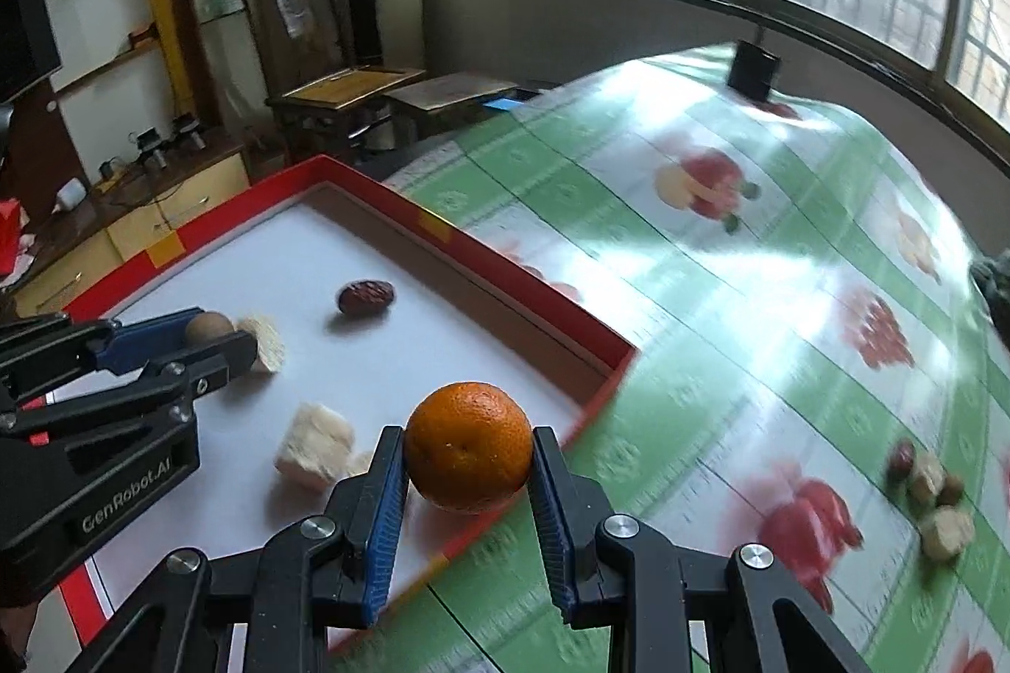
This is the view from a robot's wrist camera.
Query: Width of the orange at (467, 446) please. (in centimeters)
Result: 3.2 centimeters wide.
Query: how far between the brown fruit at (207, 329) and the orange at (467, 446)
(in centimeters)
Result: I get 12.3 centimeters.
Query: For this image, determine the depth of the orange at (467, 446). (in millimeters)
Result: Close to 103 millimeters.
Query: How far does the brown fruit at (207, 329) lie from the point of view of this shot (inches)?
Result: That's 6.5 inches.
